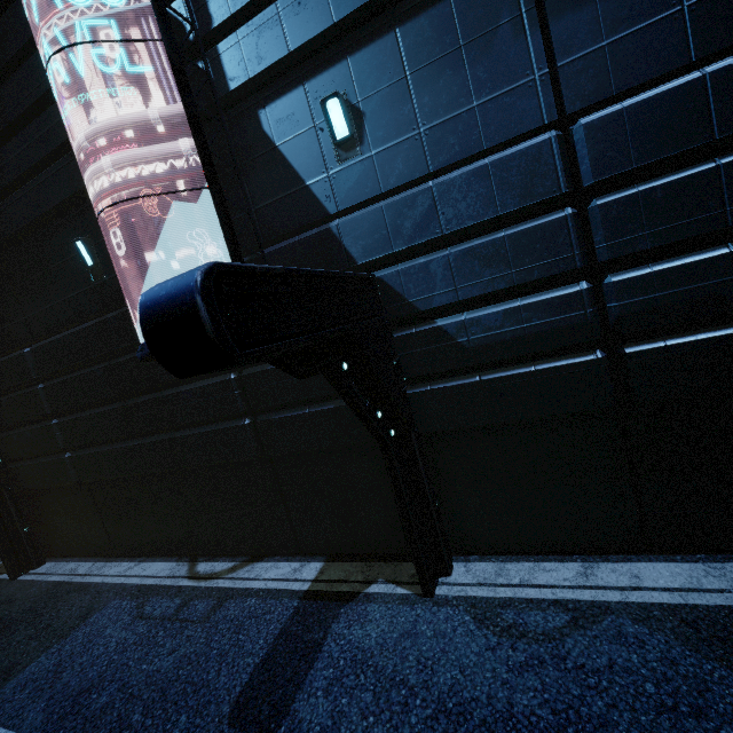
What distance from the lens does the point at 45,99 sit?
7.23 m

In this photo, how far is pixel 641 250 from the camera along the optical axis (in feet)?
14.4

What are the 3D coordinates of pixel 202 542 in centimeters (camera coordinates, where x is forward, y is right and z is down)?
(855, -384, 410)

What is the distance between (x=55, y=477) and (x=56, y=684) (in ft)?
17.9

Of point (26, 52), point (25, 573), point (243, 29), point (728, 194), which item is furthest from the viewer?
point (25, 573)

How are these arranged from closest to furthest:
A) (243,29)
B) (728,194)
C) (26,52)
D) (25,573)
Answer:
1. (728,194)
2. (243,29)
3. (26,52)
4. (25,573)

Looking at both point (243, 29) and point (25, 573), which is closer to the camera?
point (243, 29)

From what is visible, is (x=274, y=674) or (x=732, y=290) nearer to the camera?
(x=732, y=290)

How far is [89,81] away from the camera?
6.71m

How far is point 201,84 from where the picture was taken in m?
5.74

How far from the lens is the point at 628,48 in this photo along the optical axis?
13.9 feet

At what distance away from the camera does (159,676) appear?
5527 millimetres

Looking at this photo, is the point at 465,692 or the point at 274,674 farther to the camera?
the point at 274,674

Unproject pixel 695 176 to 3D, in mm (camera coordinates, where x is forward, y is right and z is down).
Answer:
(4094, 3678, -2117)

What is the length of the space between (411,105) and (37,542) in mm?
14602

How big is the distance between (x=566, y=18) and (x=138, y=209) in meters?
7.50

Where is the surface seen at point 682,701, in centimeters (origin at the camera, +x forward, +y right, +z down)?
(351, 302, 320)

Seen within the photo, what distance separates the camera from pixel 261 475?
7.50m

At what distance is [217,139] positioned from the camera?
6.29m

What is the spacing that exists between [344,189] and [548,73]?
2974 millimetres

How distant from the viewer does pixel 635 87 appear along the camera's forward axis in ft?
14.2

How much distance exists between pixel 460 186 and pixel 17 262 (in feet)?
34.1

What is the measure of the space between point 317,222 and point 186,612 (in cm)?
747
